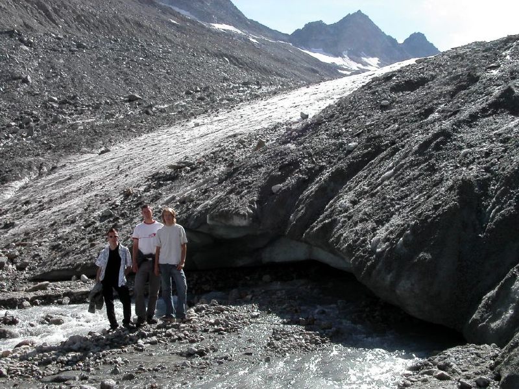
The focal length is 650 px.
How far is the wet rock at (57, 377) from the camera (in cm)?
641.0
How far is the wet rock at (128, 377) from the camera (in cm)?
639.5
